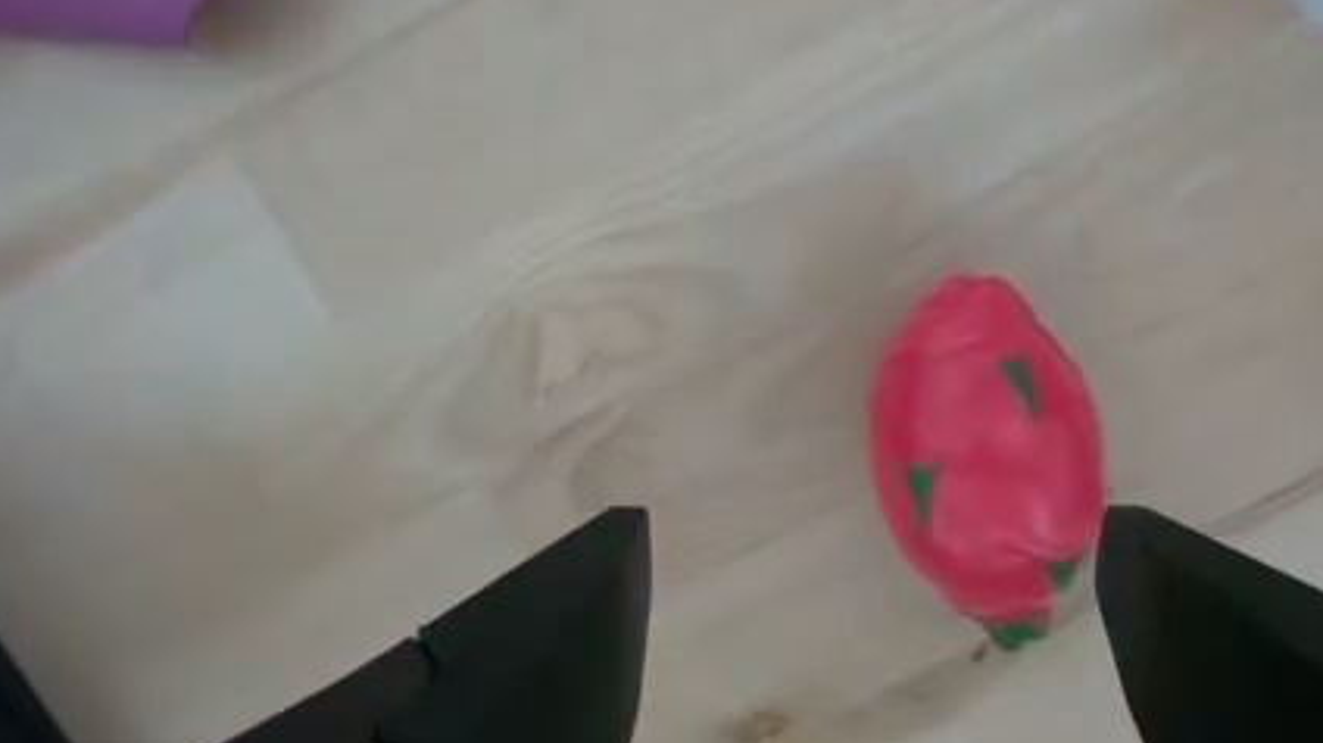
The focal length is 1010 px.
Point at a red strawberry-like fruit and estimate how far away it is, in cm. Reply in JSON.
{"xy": [987, 426], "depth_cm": 18.9}
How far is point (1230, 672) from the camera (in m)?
0.081
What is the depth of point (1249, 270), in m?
0.227
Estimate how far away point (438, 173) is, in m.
0.229
